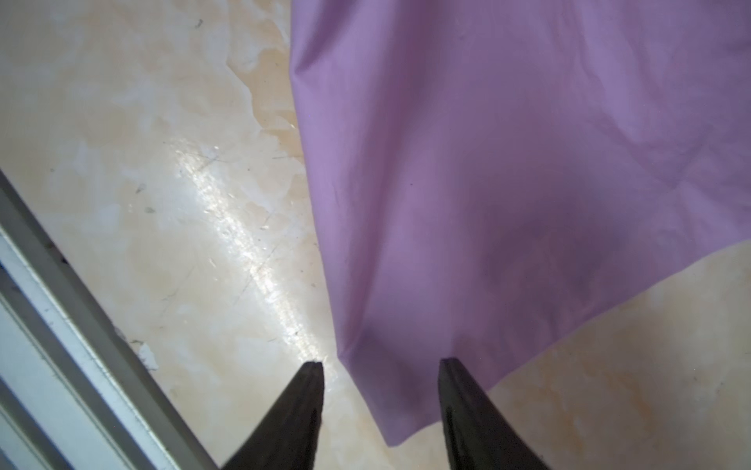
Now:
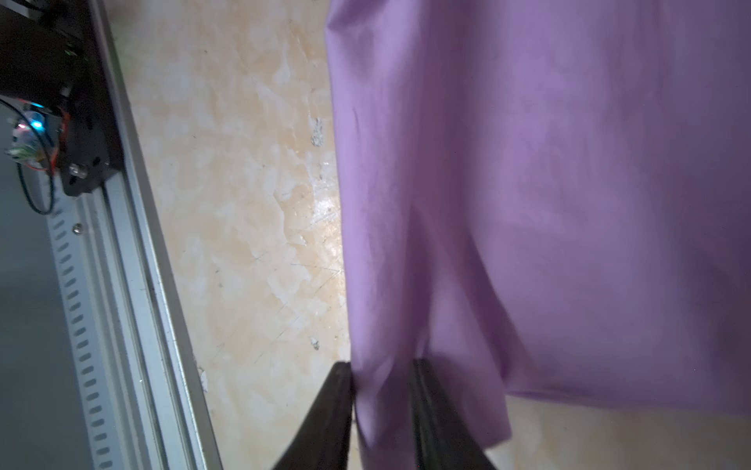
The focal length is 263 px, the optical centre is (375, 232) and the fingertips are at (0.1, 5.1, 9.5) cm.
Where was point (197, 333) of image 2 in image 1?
[116, 295]
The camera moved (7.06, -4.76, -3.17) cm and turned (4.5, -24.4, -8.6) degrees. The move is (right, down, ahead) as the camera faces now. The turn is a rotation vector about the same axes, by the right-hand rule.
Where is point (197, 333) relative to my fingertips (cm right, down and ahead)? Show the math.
In image 1: (116, 295)
Lens distortion: small
Corrected for the turn = (116, 295) rotated by (-4.5, 24.4, 8.6) degrees = (271, 276)
Disparity in x = 271 − 197 = 74 px
Pixels from centre = 271 − 375 = -104 px
Depth = (focal length × move right − pixels from centre × move ahead) ÷ disparity = (263 × 7.06 − (-104) × (-3.17)) ÷ 74 = (1856.78 − 329.68) ÷ 74 = 1527.1 ÷ 74 = 20.6 cm
Right of the camera ≈ -14.0 cm
Down from the camera ≈ 7.4 cm
From the fingertips = (right, down, depth) − fingertips = (-14.0, 7.4, 20.6) − (0.1, 5.1, 9.5) = (-14.1, 2.3, 11.1) cm
Would the fingertips close on that exact spot? no
